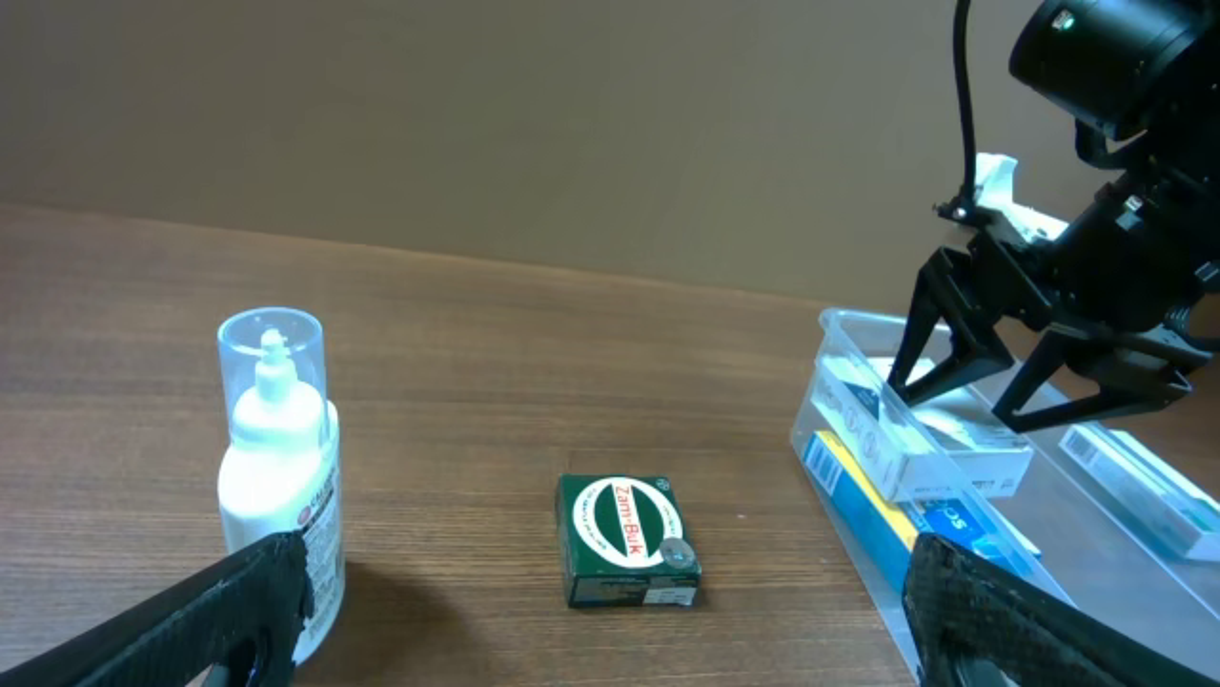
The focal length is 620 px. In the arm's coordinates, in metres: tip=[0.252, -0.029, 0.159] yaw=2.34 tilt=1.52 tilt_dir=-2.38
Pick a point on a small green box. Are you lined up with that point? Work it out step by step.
Small green box: at (624, 550)
Spot straight below the gripper: below the picture
Offset right in the picture ≈ 0.025 m
Offset up in the picture ≈ 0.141 m
Picture right, in the arm's axes = (cos(yaw), sin(yaw)) = (cos(2.34), sin(2.34)) = (-0.696, 0.718)
Picture up, in the arm's axes = (-sin(yaw), cos(yaw)) = (-0.718, -0.696)
Move = offset right × picture right + offset up × picture up = 0.025 × (-0.696, 0.718) + 0.141 × (-0.718, -0.696) = (-0.119, -0.080) m
Target = tip + move = (0.252, -0.029) + (-0.119, -0.080) = (0.133, -0.109) m
Distance to move = √((-0.119)² + (-0.080)²) = 0.143 m
Lined up (within 0.02 m)? 0.143 ≥ 0.02, so no
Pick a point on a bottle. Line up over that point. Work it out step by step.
Bottle: at (281, 478)
Spot straight below the gripper: below the picture
Offset right in the picture ≈ -0.097 m
Offset up in the picture ≈ 0.083 m
Picture right, in the arm's axes = (cos(yaw), sin(yaw)) = (cos(2.34), sin(2.34)) = (-0.696, 0.718)
Picture up, in the arm's axes = (-sin(yaw), cos(yaw)) = (-0.718, -0.696)
Move = offset right × picture right + offset up × picture up = -0.097 × (-0.696, 0.718) + 0.083 × (-0.718, -0.696) = (0.008, -0.127) m
Target = tip + move = (0.252, -0.029) + (0.008, -0.127) = (0.260, -0.156) m
Distance to move = √(0.008² + (-0.127)²) = 0.127 m
Lined up to begin with (within 0.02 m)? 0.127 ≥ 0.02, so no
